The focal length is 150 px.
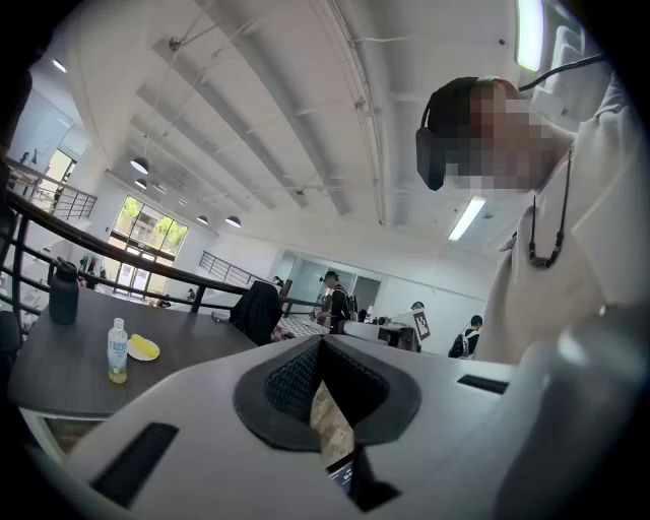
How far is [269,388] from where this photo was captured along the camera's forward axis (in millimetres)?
53

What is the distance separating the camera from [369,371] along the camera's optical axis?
2.48 inches

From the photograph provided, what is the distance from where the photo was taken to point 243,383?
50mm

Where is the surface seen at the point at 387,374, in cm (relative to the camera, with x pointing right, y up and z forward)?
(2.9, -5.3, 5.8)

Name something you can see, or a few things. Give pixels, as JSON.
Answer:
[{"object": "dark flask", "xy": [63, 291]}, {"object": "little clear bottle", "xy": [118, 351]}]

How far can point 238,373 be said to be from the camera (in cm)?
5.5

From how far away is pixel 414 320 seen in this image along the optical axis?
26.6cm

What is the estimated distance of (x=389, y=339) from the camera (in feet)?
0.826

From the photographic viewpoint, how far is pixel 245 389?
4.6 centimetres

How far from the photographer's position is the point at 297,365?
7.5cm
